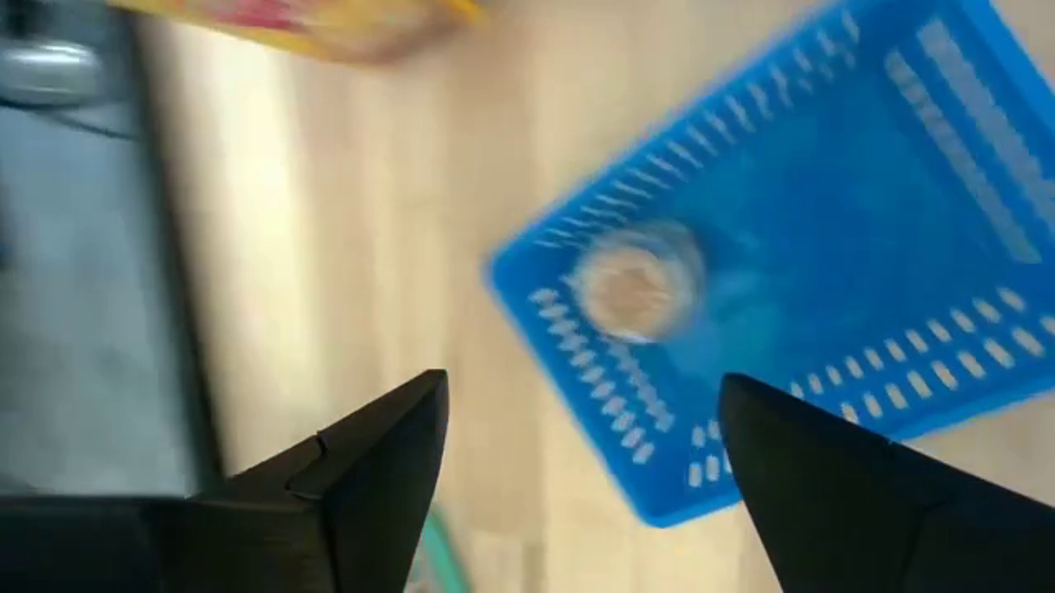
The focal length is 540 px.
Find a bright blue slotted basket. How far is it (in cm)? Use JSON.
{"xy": [851, 172], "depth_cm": 18.8}
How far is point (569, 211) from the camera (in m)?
0.177
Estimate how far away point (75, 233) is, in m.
0.362
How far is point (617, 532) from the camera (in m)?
0.259
